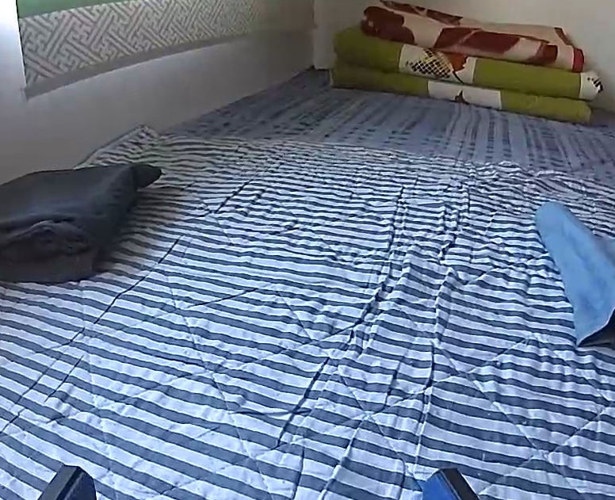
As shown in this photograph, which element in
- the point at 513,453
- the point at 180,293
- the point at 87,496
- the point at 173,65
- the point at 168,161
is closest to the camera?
the point at 87,496

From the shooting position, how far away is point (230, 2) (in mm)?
1229

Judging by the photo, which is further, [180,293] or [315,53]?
[315,53]

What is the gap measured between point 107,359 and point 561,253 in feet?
1.594

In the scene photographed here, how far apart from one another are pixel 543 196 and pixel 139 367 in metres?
0.629

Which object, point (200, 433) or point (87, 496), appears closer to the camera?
point (87, 496)

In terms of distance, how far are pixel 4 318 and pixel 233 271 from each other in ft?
0.880

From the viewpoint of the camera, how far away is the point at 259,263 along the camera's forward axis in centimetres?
54.4

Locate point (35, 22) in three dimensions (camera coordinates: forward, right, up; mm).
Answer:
(696, -446, 418)

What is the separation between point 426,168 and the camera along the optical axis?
81.4 cm

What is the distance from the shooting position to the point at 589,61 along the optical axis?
1.431 meters

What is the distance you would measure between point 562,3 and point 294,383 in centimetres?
167.0

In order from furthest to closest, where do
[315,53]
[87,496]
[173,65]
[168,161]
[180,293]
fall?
1. [315,53]
2. [173,65]
3. [168,161]
4. [180,293]
5. [87,496]

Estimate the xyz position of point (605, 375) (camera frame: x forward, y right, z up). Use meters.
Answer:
(0.366, 0.264, -0.096)

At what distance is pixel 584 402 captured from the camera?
342 millimetres

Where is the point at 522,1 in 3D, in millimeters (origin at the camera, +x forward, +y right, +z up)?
(1442, 753, 889)

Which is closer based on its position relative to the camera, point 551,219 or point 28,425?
point 28,425

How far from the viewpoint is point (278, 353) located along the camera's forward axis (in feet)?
1.350

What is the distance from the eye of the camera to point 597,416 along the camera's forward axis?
0.328 m

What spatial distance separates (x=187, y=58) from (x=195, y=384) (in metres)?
1.020

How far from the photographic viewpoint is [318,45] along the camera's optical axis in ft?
6.024

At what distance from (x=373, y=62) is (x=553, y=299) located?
1113 millimetres

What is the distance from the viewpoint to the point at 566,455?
29.9cm
